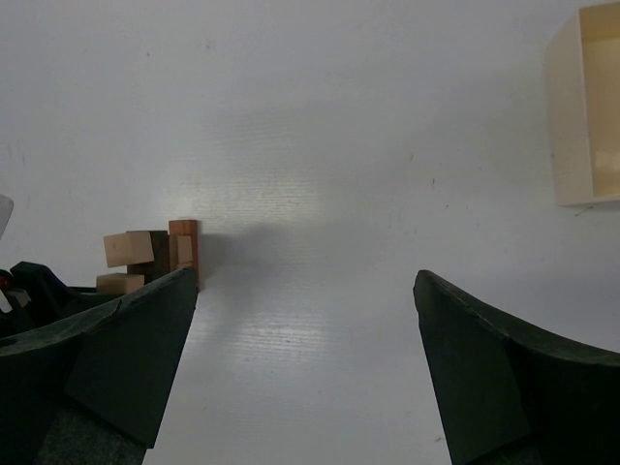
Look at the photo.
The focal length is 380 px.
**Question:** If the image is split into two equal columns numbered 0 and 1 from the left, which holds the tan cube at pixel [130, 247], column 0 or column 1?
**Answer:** column 0

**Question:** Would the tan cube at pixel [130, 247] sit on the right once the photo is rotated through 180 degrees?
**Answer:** yes

